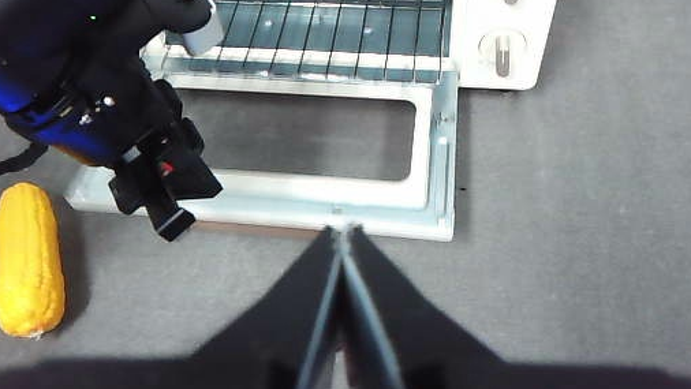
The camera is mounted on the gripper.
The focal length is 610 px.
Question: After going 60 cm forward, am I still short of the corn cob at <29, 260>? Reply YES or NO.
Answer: NO

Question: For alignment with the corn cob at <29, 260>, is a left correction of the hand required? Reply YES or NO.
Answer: YES

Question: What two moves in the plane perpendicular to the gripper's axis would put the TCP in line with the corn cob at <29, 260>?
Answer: left: 22.4 cm; down: 17.7 cm

